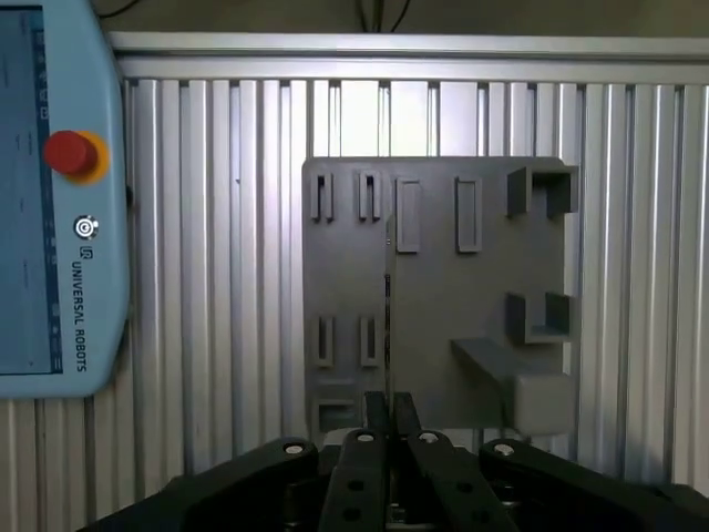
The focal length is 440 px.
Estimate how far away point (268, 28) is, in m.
1.127
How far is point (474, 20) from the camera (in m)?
1.095
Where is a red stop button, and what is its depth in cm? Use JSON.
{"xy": [70, 154], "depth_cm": 29.0}
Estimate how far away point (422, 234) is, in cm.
34.2
